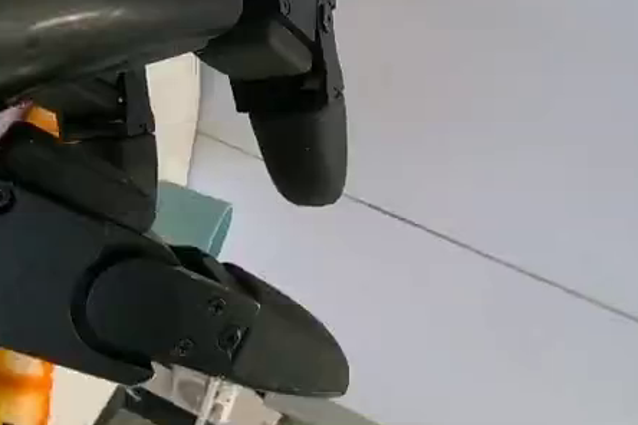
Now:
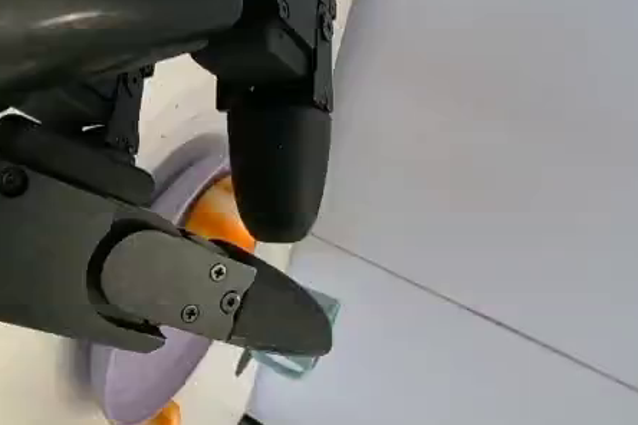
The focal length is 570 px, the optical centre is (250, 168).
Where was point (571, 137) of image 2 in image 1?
[456, 24]
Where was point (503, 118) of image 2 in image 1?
[390, 6]
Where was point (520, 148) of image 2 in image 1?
[408, 38]
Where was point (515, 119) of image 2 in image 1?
[401, 7]
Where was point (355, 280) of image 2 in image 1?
[254, 182]
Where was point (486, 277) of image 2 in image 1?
[378, 173]
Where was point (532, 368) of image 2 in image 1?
[423, 257]
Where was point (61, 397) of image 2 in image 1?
out of view
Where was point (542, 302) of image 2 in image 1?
[431, 194]
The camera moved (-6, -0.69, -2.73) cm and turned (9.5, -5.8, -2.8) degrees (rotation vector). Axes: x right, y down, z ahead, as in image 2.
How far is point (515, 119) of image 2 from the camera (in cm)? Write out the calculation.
Match in image 1: (401, 7)
Lens distortion: small
Corrected for the turn = (401, 7) rotated by (-9.5, 5.8, 2.8) degrees = (464, 111)
Shift in x = 464 - 515 = -51 px
Pixels from centre = 464 - 250 = 214 px
Depth = (focal length * move right - pixels from centre * move ahead) / shift = (570 * (-6) - 214 * (-2.73)) / (-51) = (-3420 - (-584.22)) / (-51) = -2835.78 / (-51) = 55.6 cm
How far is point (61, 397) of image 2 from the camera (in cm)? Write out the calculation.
Match in image 1: out of view, so can't triangulate
Depth: about 33.5 cm
